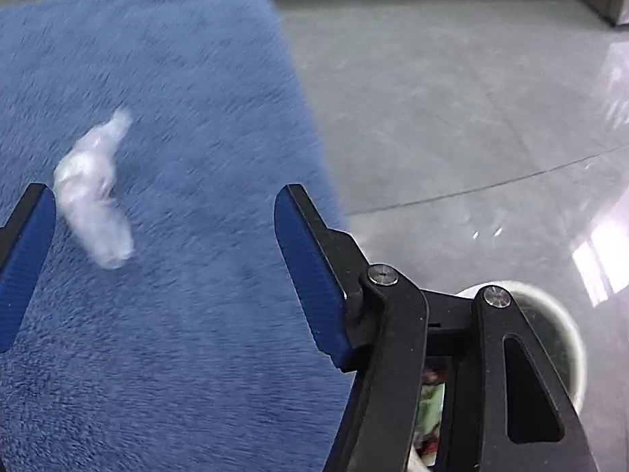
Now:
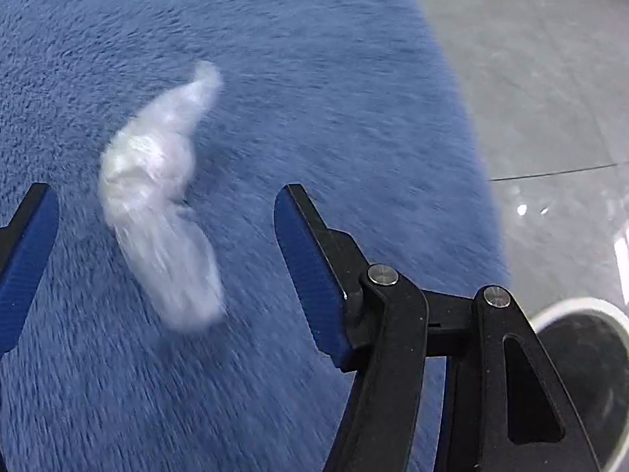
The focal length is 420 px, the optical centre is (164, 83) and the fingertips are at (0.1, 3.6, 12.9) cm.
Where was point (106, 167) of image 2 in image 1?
[57, 177]
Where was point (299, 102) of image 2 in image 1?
[189, 133]
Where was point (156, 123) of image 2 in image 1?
[88, 146]
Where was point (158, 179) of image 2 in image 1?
[90, 183]
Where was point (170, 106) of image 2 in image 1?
[97, 136]
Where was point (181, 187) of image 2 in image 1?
[107, 189]
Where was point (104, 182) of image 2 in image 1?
[56, 185]
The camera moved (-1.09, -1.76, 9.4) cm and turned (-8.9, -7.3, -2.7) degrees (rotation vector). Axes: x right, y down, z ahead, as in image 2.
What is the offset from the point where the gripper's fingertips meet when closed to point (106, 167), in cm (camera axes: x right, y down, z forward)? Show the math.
Same point in image 1: (57, 177)
Lens distortion: small
With the camera's turn undone = (57, 177) rotated by (8.9, 7.3, 2.7) degrees = (112, 105)
Shift in y = 105 - 167 = -62 px
Pixels from centre = 105 - 83 = 22 px
Depth = (focal length * move down - pixels from centre * move ahead) / shift = (420 * (-1.76) - 22 * 9.4) / (-62) = (-739.2 - 206.8) / (-62) = -946 / (-62) = 15.3 cm
Right of the camera = (x - centre x) * depth / focal length = (106 - 164) * 15.3 / 420 = -2.1 cm
Down from the camera = (y - centre y) * depth / focal length = (167 - 83) * 15.3 / 420 = 3.1 cm
Offset = (right, down, depth) - fingertips = (-2.1, 3.1, 15.3) - (0.1, 3.6, 12.9) = (-2.2, -0.5, 2.4) cm
Between the fingers? no
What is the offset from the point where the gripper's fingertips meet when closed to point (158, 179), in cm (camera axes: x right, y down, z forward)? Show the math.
Same point in image 1: (90, 183)
Lens distortion: small
With the camera's turn undone = (90, 183) rotated by (8.9, 7.3, 2.7) degrees = (142, 113)
Shift in y = 113 - 179 = -66 px
Pixels from centre = 113 - 83 = 30 px
Depth = (focal length * move down - pixels from centre * move ahead) / shift = (420 * (-1.76) - 30 * 9.4) / (-66) = (-739.2 - 282) / (-66) = -1021.2 / (-66) = 15.5 cm
Right of the camera = (x - centre x) * depth / focal length = (158 - 164) * 15.5 / 420 = -0.2 cm
Down from the camera = (y - centre y) * depth / focal length = (179 - 83) * 15.5 / 420 = 3.5 cm
Offset = (right, down, depth) - fingertips = (-0.2, 3.5, 15.5) - (0.1, 3.6, 12.9) = (-0.3, -0.1, 2.6) cm
Between the fingers? no
